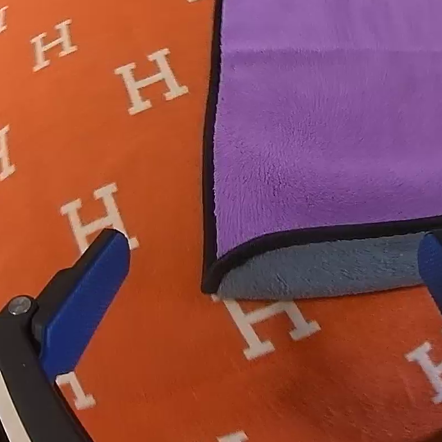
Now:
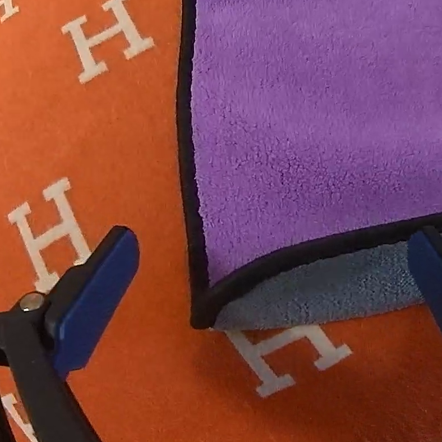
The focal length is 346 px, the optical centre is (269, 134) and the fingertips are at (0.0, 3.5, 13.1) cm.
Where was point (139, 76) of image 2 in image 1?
[176, 113]
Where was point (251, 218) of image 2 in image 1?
[250, 218]
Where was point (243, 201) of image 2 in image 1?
[245, 206]
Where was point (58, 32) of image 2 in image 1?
[111, 72]
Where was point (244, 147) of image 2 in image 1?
[250, 168]
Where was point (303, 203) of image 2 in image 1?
[288, 210]
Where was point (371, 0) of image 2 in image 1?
[352, 68]
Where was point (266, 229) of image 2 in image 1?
[261, 225]
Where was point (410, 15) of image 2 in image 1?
[381, 80]
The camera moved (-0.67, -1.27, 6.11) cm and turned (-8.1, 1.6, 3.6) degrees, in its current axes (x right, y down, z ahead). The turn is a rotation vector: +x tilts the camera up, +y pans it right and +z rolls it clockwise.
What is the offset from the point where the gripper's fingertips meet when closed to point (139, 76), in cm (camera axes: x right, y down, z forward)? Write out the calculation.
In image 1: (176, 113)
Lens distortion: too large to triangulate
Depth ≈ 16.3 cm
Right of the camera ≈ -6.5 cm
Down from the camera ≈ -2.9 cm
Offset = (right, down, depth) - fingertips = (-6.5, -2.9, 16.3) - (0.0, 3.5, 13.1) = (-6.5, -6.4, 3.2) cm
Between the fingers? no
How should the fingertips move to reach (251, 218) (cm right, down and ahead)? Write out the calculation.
In image 1: (250, 218)
Lens distortion: small
With the camera's turn undone = (250, 218) rotated by (8.1, -1.6, -3.6) degrees = (245, 169)
Disparity in y = 169 - 218 = -49 px
Pixels from centre = 169 - 134 = 35 px
Depth = (focal length * move down - pixels from centre * move ahead) / disparity = (346 * (-1.27) - 35 * 6.11) / (-49) = (-439.42 - 213.85) / (-49) = -653.27 / (-49) = 13.3 cm
Right of the camera = (x - centre x) * depth / focal length = (251 - 269) * 13.3 / 346 = -0.7 cm
Down from the camera = (y - centre y) * depth / focal length = (218 - 134) * 13.3 / 346 = 3.2 cm
Offset = (right, down, depth) - fingertips = (-0.7, 3.2, 13.3) - (0.0, 3.5, 13.1) = (-0.7, -0.3, 0.2) cm
Between the fingers? yes
